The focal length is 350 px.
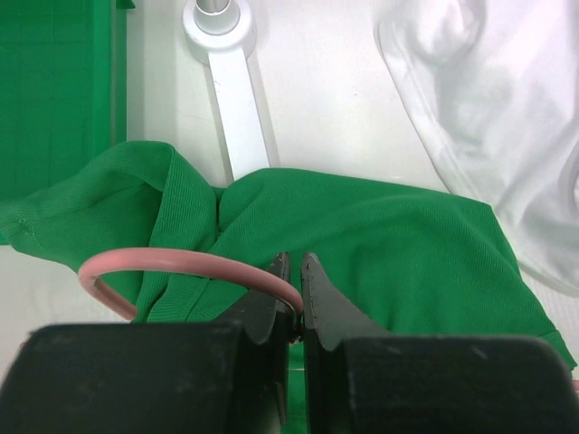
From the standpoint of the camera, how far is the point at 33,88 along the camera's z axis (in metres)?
0.292

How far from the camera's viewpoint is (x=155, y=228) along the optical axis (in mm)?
243

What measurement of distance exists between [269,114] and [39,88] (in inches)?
7.61

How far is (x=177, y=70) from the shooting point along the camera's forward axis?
29.9 cm

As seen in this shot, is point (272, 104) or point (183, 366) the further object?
point (272, 104)

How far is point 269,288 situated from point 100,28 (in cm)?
24.3

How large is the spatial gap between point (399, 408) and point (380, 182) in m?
0.260

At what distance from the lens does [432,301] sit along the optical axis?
25.4 cm

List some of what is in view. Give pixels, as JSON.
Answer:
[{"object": "hanger", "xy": [172, 263]}]

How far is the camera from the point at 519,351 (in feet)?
0.105

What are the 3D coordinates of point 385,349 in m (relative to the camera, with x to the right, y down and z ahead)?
(0.008, 0.012, 0.032)

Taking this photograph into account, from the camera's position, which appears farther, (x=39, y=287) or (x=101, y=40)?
(x=39, y=287)

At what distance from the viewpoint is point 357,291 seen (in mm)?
251

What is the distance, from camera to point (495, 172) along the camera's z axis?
0.277m

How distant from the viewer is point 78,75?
11.59 inches

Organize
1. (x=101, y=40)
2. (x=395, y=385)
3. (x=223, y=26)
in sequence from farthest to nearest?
1. (x=223, y=26)
2. (x=101, y=40)
3. (x=395, y=385)

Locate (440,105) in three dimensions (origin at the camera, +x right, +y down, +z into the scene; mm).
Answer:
(119, -92, 287)

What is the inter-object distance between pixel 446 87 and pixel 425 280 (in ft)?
0.504
